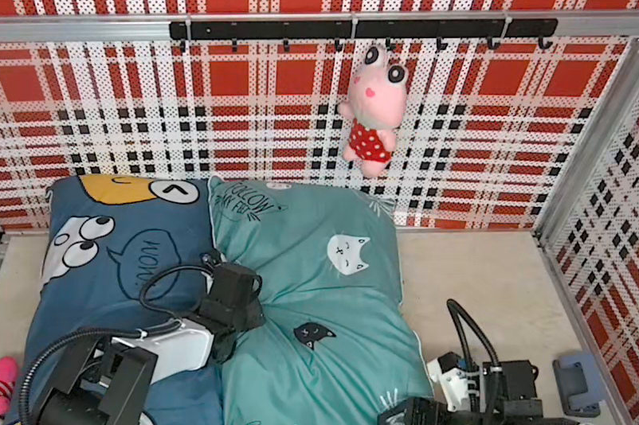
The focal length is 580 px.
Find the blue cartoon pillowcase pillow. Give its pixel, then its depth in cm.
(120, 251), 99.7 cm
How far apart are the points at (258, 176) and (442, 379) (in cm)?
56.4
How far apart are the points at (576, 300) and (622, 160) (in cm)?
28.9
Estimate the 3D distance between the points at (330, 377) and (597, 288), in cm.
59.1
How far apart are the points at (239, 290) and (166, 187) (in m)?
0.369
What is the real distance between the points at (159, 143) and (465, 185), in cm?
63.1
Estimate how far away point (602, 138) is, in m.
1.049
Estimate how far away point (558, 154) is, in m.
1.129
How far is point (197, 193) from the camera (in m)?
1.154
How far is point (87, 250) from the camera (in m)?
0.997
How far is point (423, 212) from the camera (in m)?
1.263
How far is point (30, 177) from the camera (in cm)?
117.6
